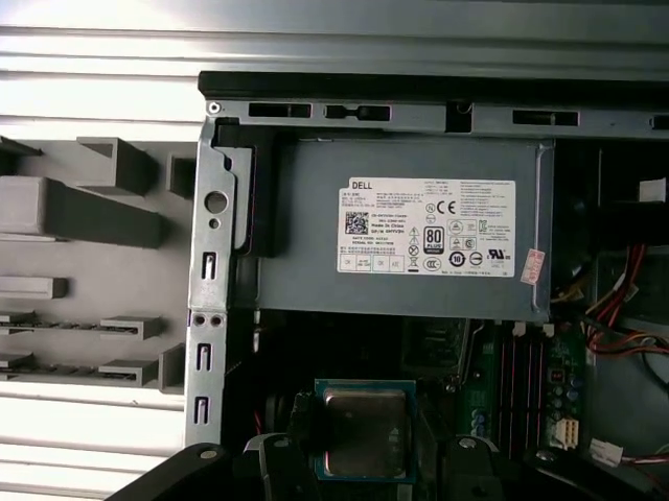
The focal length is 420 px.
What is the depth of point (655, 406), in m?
0.322
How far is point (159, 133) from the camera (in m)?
0.356
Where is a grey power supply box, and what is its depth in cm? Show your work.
Position in the image: (397, 239)
Opposite edges: (277, 221), (550, 231)
Size in the image = sqrt((550 - 277)^2 + (231 - 221)^2) = 273 px
Real size: about 12.0 cm
Distance from the camera = focal length * real size / size in the image = 420 * 12.0 / 273 = 18.5 cm
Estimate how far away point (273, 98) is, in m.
0.178
